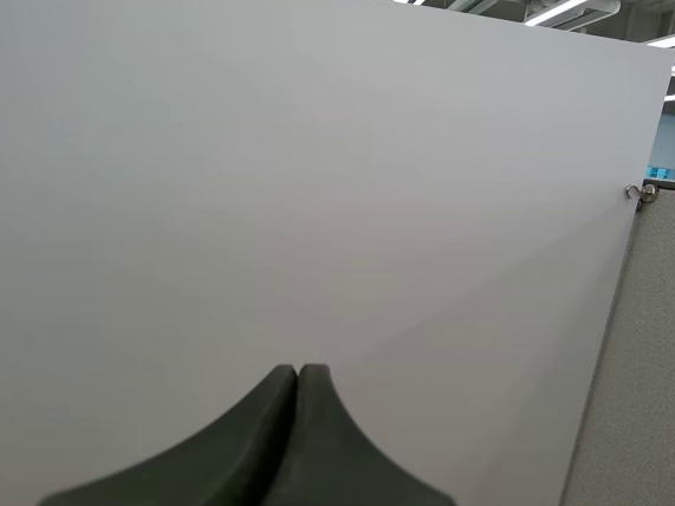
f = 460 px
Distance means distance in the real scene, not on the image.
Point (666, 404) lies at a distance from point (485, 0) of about 4.114 m.
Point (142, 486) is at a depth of 0.055 m.
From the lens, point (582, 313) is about 0.540 m away.
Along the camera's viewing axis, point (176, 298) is 0.489 m out.
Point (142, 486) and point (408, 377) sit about 0.513 m from each other.
